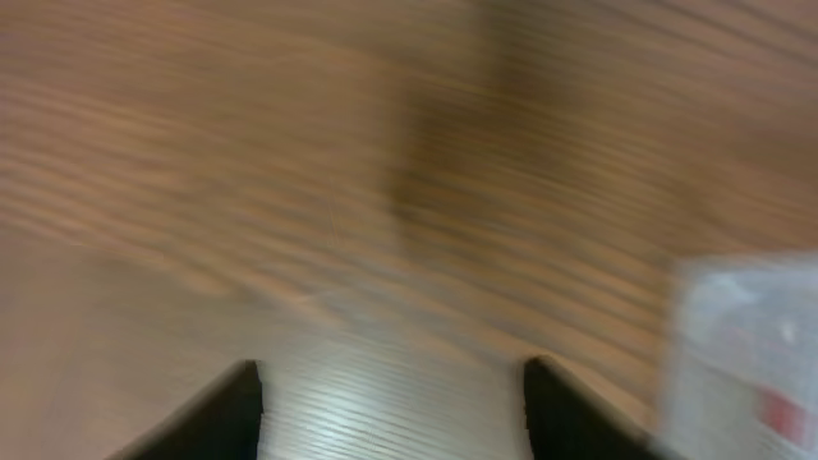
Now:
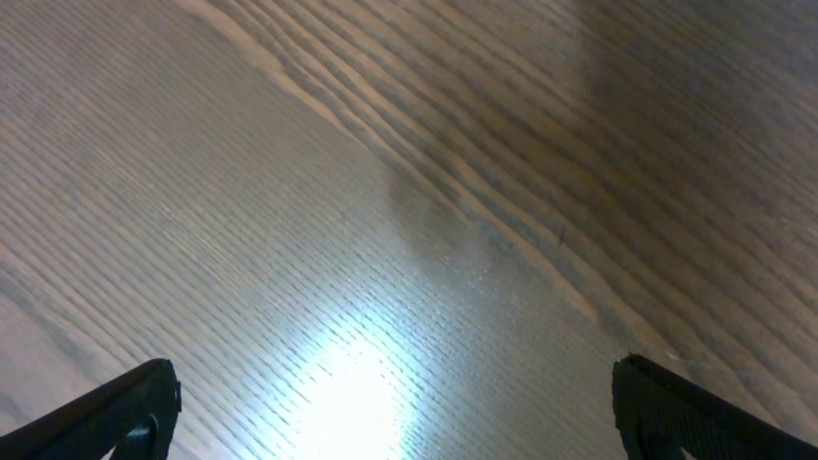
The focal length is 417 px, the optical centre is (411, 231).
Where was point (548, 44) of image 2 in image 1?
[107, 81]
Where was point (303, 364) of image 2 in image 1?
out of view
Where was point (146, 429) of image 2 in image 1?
on the gripper
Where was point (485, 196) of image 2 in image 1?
[102, 227]
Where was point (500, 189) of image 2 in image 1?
[113, 217]
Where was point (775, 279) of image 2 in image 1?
[361, 200]
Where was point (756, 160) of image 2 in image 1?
[307, 111]
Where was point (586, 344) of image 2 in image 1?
[235, 320]
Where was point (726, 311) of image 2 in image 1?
[336, 242]
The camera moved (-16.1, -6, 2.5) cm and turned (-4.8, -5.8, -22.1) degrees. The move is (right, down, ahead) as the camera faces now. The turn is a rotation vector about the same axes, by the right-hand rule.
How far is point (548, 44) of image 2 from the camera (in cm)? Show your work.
Same point in image 1: (107, 81)
Lens distortion: small
Without the rotation = (107, 81) rotated by (4.8, 5.8, 22.1) degrees = (237, -44)
Disparity in x = 237 - 548 = -311 px
Pixels from centre = 237 - 411 = -174 px
Depth = (focal length · move right - pixels from centre · move ahead) / disparity = (417 · (-16.1) - (-174) · 2.5) / (-311) = (-6713.7 - (-435)) / (-311) = -6278.7 / (-311) = 20.2 cm
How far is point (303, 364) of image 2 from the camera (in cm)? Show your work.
Same point in image 1: out of view, so can't triangulate
Estimated depth ≈ 21.5 cm
